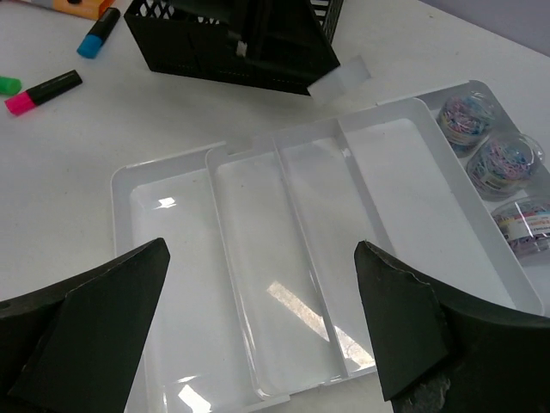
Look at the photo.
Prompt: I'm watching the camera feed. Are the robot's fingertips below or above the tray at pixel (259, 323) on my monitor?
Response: above

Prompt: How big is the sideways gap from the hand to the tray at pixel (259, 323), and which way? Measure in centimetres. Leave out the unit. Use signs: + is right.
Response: -1.0

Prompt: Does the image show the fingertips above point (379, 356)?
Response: yes

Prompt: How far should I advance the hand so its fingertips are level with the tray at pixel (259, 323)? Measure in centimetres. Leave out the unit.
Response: 4.3

